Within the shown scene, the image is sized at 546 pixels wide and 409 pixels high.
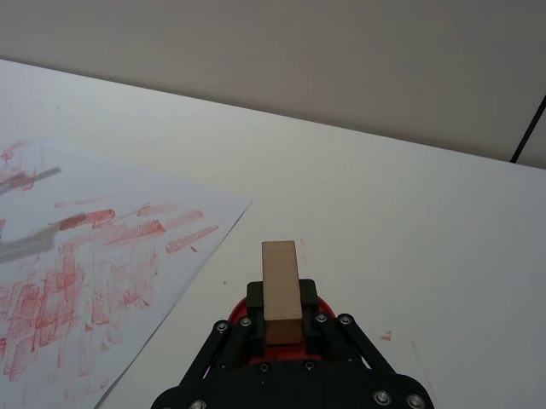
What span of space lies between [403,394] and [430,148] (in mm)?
281

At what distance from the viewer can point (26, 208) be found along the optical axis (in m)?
0.283

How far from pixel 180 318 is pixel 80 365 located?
58mm

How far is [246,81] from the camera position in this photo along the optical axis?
1.268 ft

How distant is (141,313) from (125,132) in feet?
0.776

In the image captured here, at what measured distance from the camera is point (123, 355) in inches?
7.47

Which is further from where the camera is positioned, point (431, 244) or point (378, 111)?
point (378, 111)

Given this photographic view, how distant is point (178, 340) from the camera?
0.197 meters

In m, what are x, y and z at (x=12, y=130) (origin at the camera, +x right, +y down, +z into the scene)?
(-0.297, -0.085, 0.381)

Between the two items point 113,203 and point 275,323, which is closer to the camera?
point 275,323

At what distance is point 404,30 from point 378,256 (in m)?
0.193

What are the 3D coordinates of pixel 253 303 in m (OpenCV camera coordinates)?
(-0.008, 0.046, 0.154)

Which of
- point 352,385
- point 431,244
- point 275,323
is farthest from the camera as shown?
point 431,244

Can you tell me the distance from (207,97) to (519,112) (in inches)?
13.03

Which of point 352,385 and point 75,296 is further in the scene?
point 75,296

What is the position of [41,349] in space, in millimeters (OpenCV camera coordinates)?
(-133, 84, 193)

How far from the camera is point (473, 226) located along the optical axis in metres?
0.260

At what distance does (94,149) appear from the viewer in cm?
35.0

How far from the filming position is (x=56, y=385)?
0.178m

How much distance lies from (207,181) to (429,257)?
0.638 feet

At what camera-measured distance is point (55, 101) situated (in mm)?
434

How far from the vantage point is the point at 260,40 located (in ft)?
1.135

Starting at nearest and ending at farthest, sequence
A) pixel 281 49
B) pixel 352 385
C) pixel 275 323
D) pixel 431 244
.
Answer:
pixel 352 385
pixel 275 323
pixel 431 244
pixel 281 49
